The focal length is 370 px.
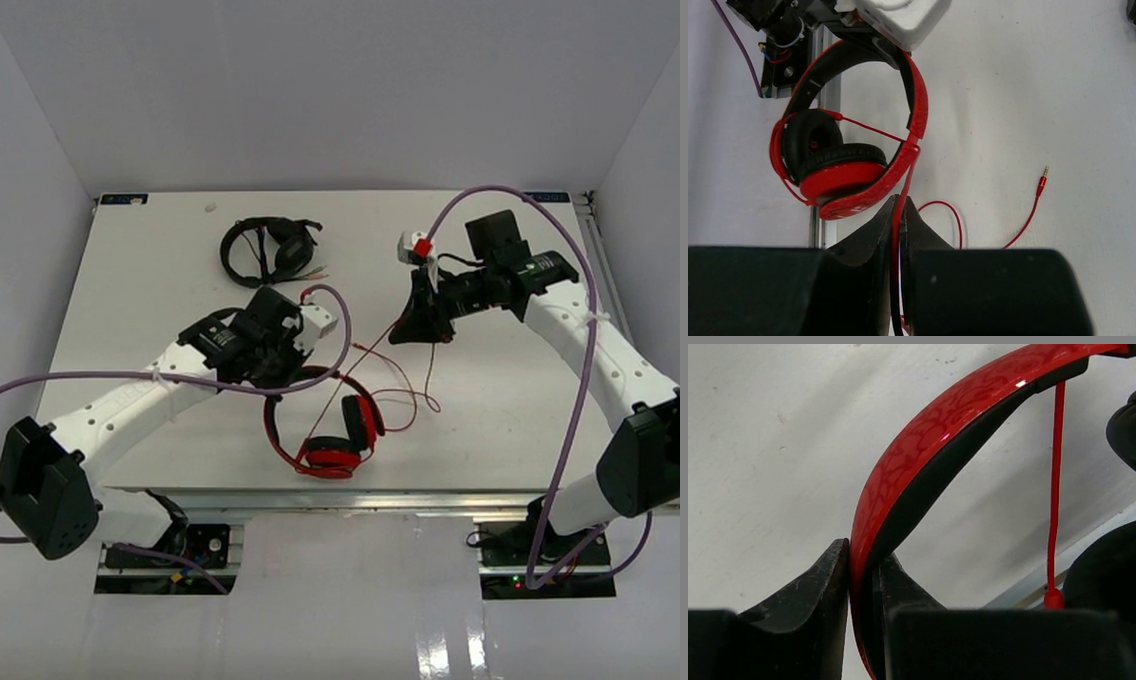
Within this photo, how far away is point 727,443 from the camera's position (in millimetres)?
238

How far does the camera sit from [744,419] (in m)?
0.233

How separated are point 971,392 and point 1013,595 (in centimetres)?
22.4

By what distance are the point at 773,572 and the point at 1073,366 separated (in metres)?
0.246

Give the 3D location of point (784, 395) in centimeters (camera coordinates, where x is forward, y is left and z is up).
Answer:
(23.0, 8.1, 7.4)

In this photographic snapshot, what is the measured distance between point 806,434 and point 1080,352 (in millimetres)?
180

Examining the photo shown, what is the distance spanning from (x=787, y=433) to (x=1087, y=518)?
216 millimetres

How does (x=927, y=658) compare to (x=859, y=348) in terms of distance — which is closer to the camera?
(x=927, y=658)

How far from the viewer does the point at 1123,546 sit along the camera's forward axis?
181 mm

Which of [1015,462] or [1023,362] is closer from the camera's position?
[1023,362]

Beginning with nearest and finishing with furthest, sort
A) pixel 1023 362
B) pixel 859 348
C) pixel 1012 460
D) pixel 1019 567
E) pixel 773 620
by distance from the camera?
pixel 773 620 < pixel 1023 362 < pixel 859 348 < pixel 1012 460 < pixel 1019 567

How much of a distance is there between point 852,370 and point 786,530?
4.76 inches

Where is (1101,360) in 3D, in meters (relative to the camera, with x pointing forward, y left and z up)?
(0.234, -0.114, 0.091)

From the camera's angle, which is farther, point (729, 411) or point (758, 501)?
point (758, 501)

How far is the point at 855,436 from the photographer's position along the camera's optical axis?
0.794 feet

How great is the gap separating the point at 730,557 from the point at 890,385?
6.79 inches

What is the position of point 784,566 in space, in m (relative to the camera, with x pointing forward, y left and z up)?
(0.276, 0.097, -0.041)

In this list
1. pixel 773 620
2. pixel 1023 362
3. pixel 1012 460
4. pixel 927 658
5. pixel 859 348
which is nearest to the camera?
pixel 927 658

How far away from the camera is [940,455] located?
0.104 metres

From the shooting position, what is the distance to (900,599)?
85mm

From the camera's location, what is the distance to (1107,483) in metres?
0.265

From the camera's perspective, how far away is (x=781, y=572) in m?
0.278

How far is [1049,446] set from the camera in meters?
0.253
